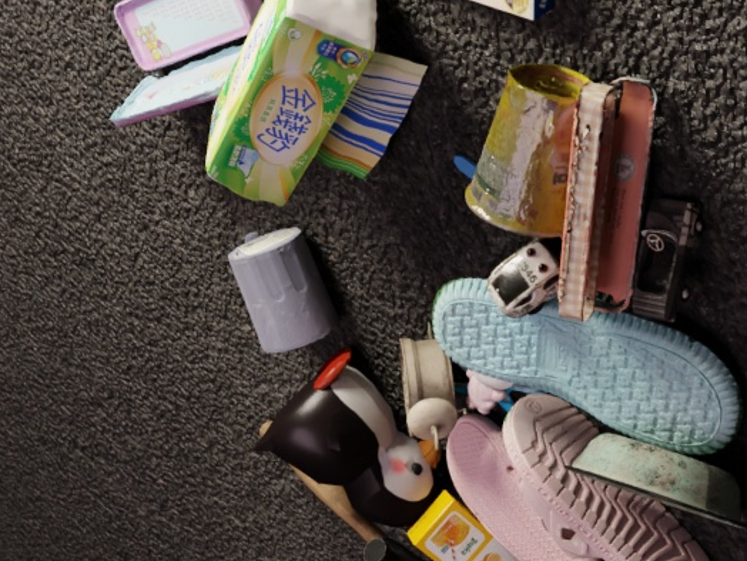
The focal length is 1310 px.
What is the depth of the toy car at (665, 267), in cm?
98.4
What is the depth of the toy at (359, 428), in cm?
134.0
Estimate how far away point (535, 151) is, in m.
0.94
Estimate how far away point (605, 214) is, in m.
0.94
